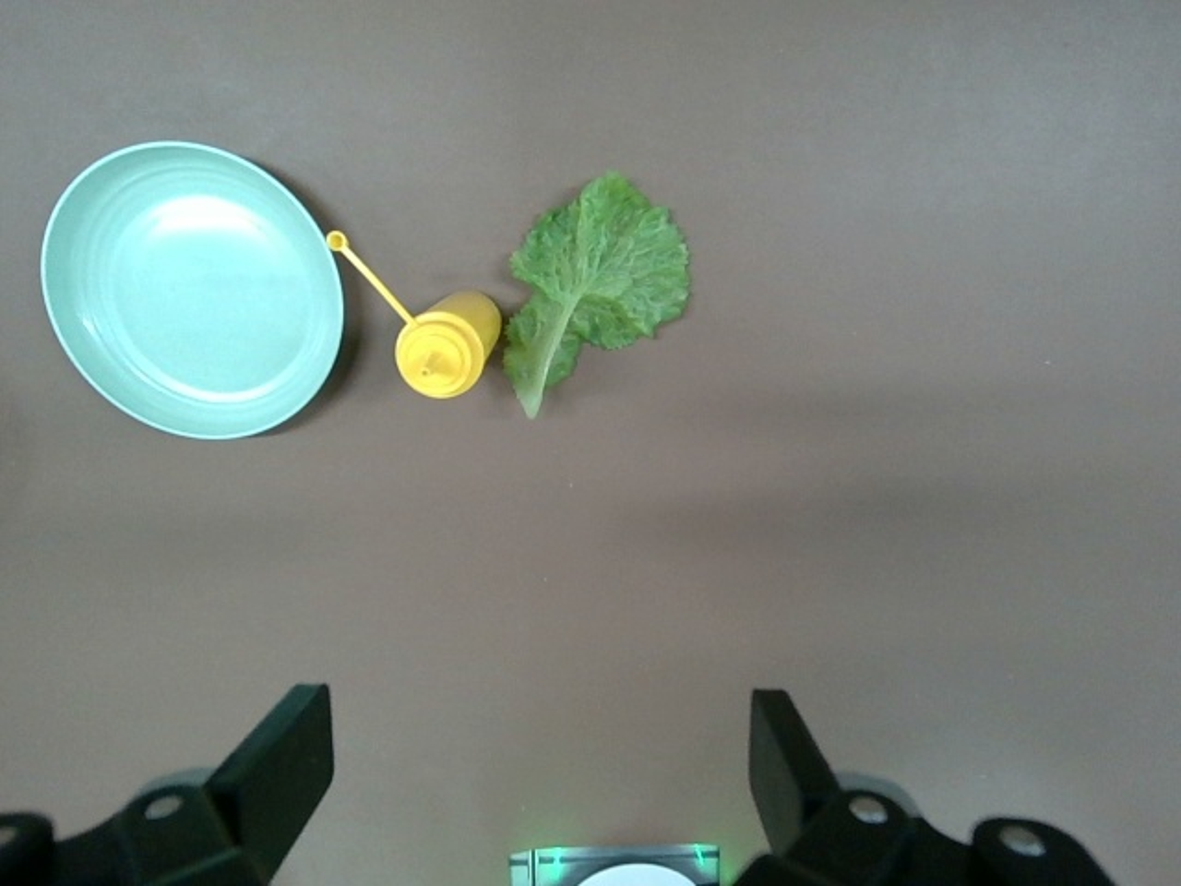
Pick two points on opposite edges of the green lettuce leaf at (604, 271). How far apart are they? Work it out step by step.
Real size ≈ 14.0 cm
Edges: (508, 335), (674, 225)
Size in pixels = sqrt((674 - 508)^2 + (335 - 225)^2) = 199 px
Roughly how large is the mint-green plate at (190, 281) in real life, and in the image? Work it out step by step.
Real size ≈ 19.5 cm
Edges: (95, 387), (289, 194)
Size in pixels = sqrt((289 - 95)^2 + (387 - 194)^2) = 274 px
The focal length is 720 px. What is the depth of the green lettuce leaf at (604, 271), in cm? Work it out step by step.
Depth = focal length * real size / size in pixels = 720 * 14.0 / 199 = 50.7 cm
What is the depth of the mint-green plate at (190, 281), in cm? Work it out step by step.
Depth = focal length * real size / size in pixels = 720 * 19.5 / 274 = 51.2 cm
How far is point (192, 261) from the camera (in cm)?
49.4
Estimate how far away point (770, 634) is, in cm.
60.5
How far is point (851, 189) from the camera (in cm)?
50.4
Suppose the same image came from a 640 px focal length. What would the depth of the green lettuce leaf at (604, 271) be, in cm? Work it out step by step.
Depth = focal length * real size / size in pixels = 640 * 14.0 / 199 = 45.0 cm
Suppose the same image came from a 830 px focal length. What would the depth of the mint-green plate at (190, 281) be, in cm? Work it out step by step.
Depth = focal length * real size / size in pixels = 830 * 19.5 / 274 = 59.1 cm
